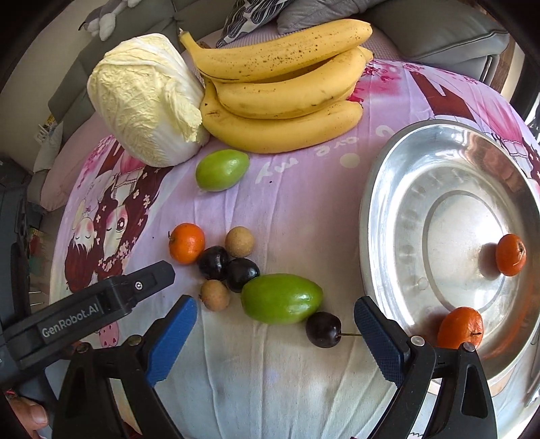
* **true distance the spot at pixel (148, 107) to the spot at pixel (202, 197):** 10.9 centimeters.
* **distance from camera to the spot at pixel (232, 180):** 18.7 centimeters.
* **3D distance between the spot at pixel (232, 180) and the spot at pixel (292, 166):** 5.8 centimeters.
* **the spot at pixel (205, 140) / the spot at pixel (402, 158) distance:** 21.3 centimeters.
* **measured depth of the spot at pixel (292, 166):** 19.0 centimeters.
